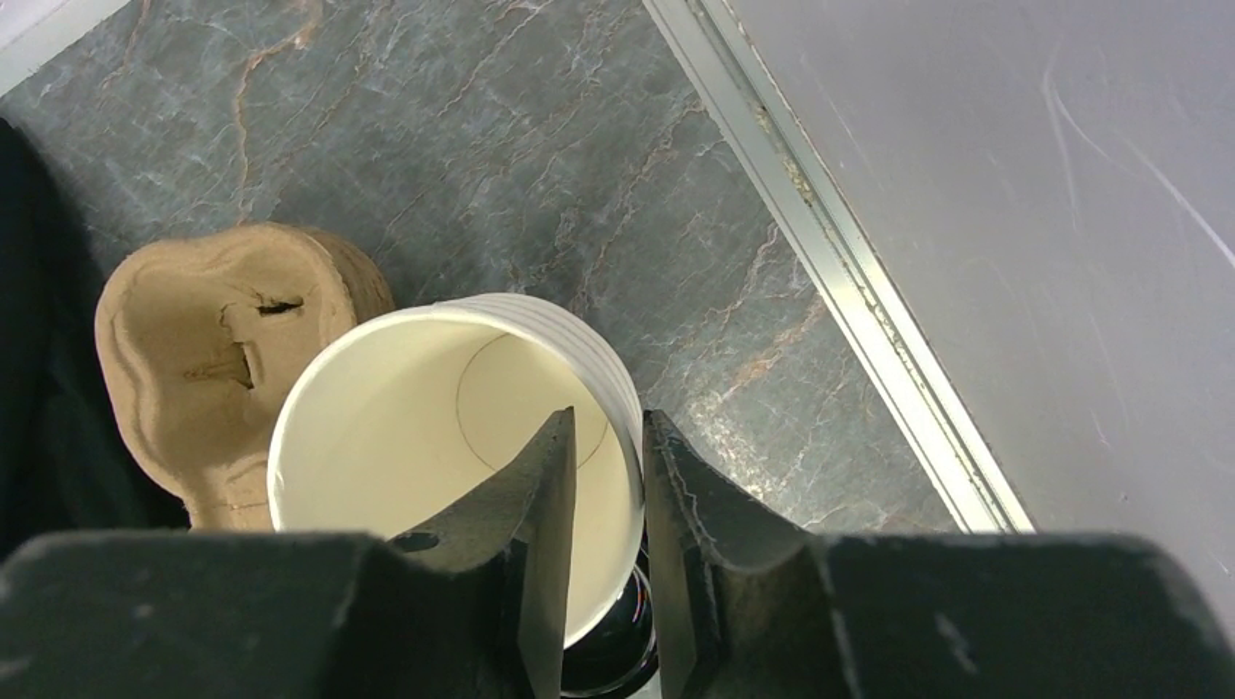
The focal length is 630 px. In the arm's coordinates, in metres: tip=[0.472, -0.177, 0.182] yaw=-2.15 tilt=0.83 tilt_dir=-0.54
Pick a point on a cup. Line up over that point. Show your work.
Cup: at (430, 392)
Going straight down, the gripper lands at: (626, 366)
Offset right in the image: about -0.055 m
Offset up in the image: about 0.002 m
Image right, in the arm's axes = (cos(yaw), sin(yaw)) = (cos(-2.15), sin(-2.15)) = (-0.547, -0.837)
Image up, in the arm's axes = (-sin(yaw), cos(yaw)) = (0.837, -0.547)
Move = offset right * image right + offset up * image up = -0.055 * (-0.547, -0.837) + 0.002 * (0.837, -0.547) = (0.032, 0.045) m
New position = tip + move = (0.472, -0.177) + (0.032, 0.045) = (0.504, -0.132) m
Length of the move = sqrt(0.032^2 + 0.045^2) = 0.055 m
Lined up to begin with (within 0.02 m)? 0.055 >= 0.02, so no
